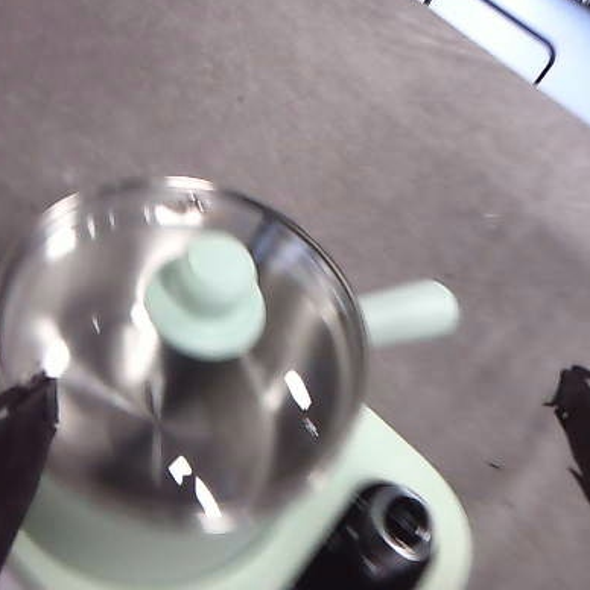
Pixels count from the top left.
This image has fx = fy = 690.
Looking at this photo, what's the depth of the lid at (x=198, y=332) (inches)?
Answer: 10.5 inches
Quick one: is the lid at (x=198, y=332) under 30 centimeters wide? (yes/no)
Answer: yes
